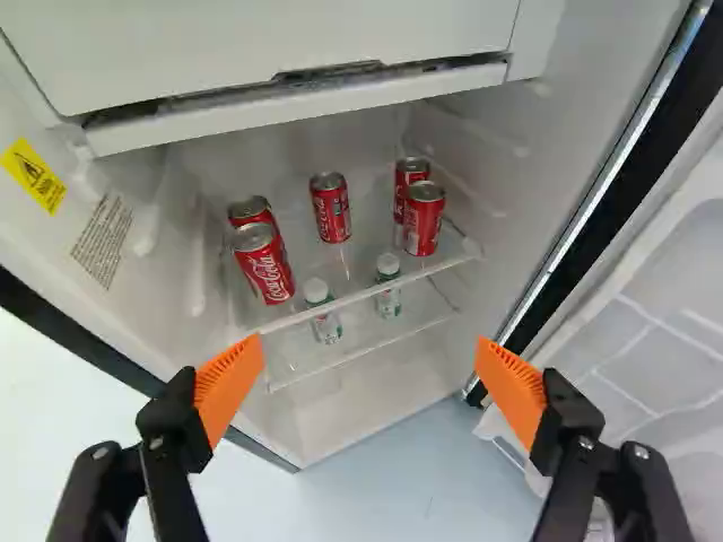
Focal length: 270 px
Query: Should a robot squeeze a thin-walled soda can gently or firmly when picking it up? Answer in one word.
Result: Gently
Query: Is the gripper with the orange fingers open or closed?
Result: It is open.
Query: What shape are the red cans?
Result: The red cans are cylindrical.
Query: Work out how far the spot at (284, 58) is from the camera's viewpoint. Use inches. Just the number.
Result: 6.9
